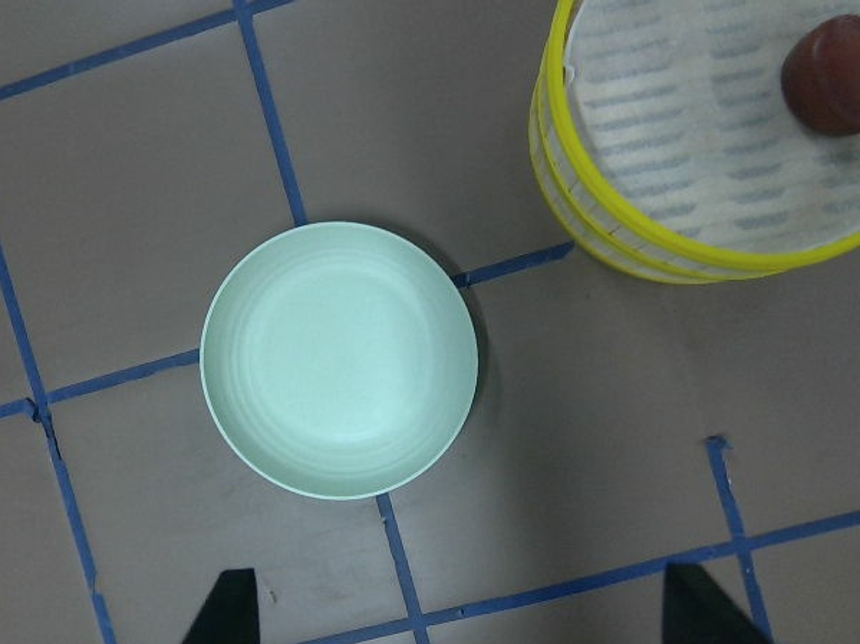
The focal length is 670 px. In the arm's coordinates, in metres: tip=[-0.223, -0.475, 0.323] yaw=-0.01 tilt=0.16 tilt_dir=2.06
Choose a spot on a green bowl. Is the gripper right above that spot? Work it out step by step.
Green bowl: at (338, 347)
Going straight down, the gripper lands at: (460, 435)
Gap right in the picture ≈ -0.090 m
Gap up in the picture ≈ 0.066 m
Picture right, in the arm's axes = (cos(yaw), sin(yaw)) = (cos(-0.01), sin(-0.01)) = (1.000, -0.010)
Picture up, in the arm's axes = (-sin(yaw), cos(yaw)) = (0.010, 1.000)
Move = gap right × picture right + gap up × picture up = -0.090 × (1.000, -0.010) + 0.066 × (0.010, 1.000) = (-0.089, 0.067) m
New position = tip + move = (-0.223, -0.475) + (-0.089, 0.067) = (-0.312, -0.408) m
Length of the move = √((-0.089)² + 0.067²) = 0.111 m
Lined up (within 0.02 m)? 0.111 ≥ 0.02, so no
